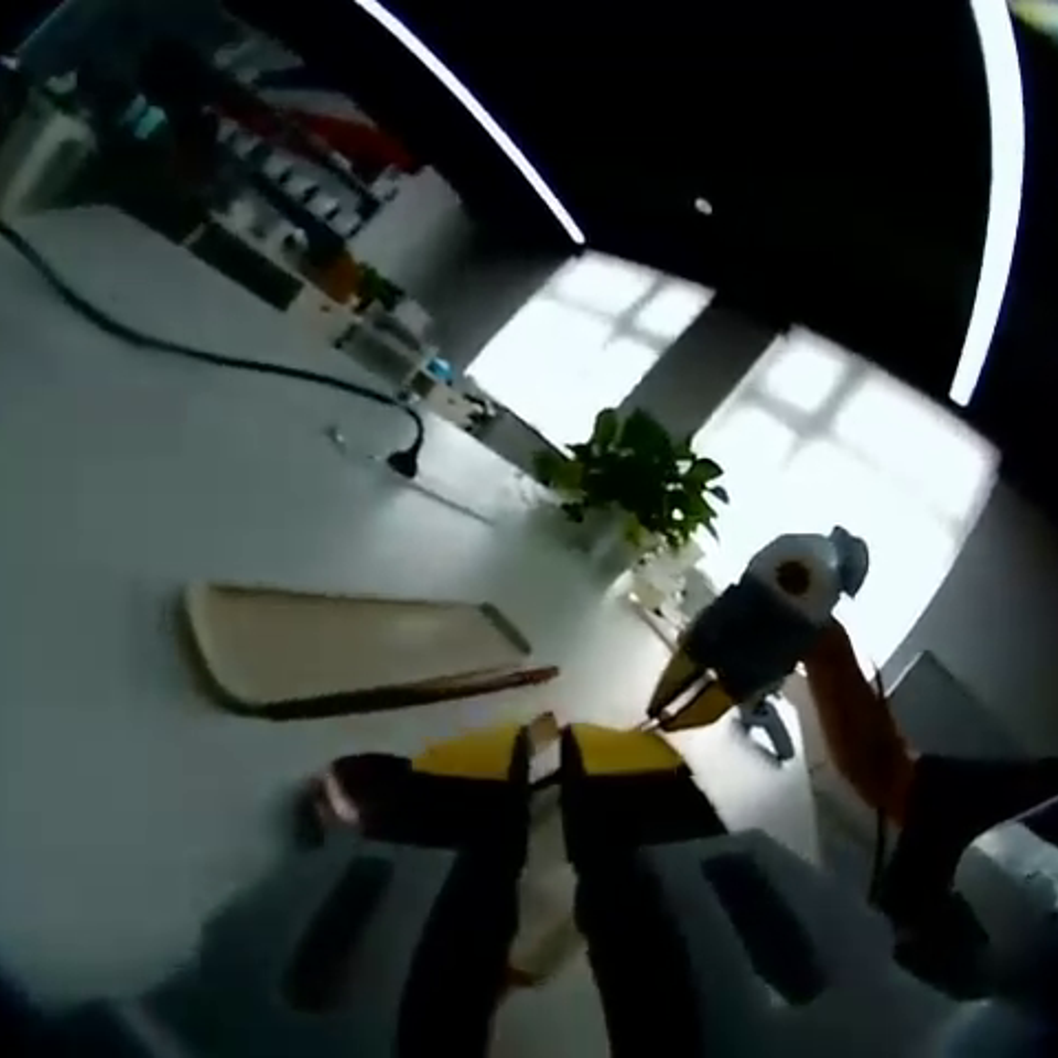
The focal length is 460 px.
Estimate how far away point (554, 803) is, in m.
0.189
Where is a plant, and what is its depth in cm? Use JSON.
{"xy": [631, 468], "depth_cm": 102.6}
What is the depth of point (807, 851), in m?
0.328
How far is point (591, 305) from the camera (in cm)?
372.2
